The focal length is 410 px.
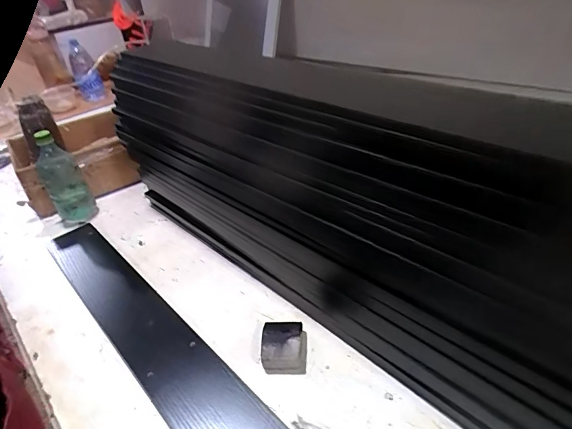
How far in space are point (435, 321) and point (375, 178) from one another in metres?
0.161

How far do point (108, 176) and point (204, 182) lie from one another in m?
0.469

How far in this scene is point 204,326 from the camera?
24.47 inches

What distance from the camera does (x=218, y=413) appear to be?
49.7cm

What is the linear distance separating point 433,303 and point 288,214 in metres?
0.203

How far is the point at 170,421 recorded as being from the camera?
501 mm

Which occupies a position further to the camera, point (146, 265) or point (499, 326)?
point (146, 265)

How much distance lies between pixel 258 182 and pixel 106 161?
0.633 meters

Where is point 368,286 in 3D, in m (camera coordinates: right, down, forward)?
(0.095, 0.083, 0.473)

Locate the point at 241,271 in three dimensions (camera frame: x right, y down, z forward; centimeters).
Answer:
(-7.9, 10.1, 72.6)

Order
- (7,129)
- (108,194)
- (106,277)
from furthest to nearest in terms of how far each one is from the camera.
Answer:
(7,129), (108,194), (106,277)

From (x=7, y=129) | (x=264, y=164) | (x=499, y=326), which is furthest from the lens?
(x=7, y=129)

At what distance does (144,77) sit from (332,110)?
435mm

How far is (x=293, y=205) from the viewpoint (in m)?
0.500

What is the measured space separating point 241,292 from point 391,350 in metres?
0.275

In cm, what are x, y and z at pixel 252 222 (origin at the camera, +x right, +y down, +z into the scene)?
(-5.0, 1.2, 61.3)

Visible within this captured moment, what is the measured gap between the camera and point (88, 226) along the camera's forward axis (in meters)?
0.873

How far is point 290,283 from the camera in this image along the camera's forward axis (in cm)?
60.9

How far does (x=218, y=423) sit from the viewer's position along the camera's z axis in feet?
1.599

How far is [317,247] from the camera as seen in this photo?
20.12 inches

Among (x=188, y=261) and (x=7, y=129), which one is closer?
(x=188, y=261)

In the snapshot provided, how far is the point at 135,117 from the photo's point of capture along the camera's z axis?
731mm

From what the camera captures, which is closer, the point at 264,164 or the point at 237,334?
the point at 264,164
